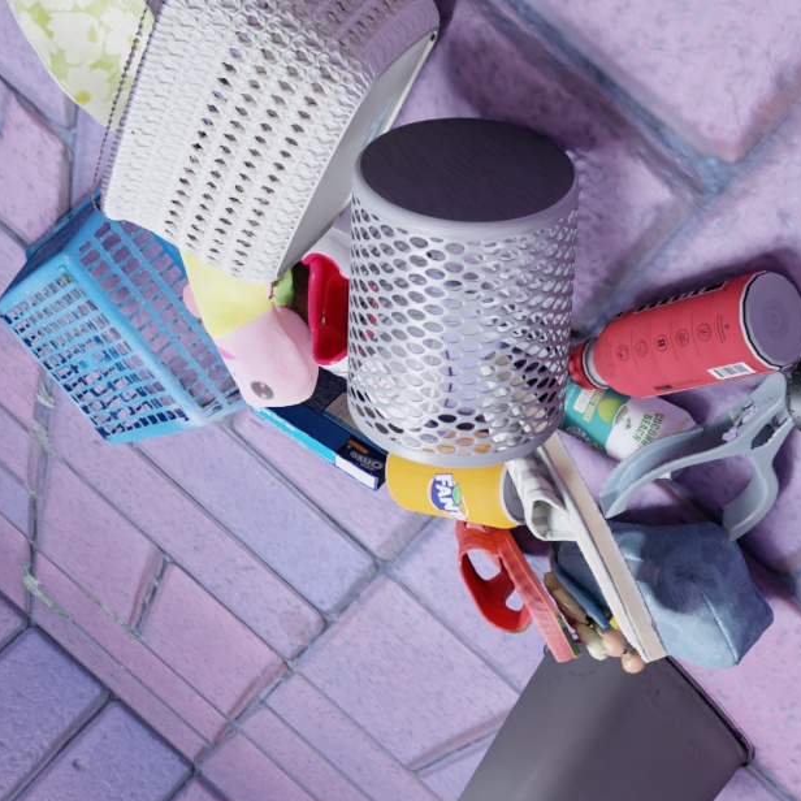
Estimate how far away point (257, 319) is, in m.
0.91
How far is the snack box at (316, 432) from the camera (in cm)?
111.2
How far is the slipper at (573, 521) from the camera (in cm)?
90.3
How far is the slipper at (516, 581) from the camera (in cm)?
105.3
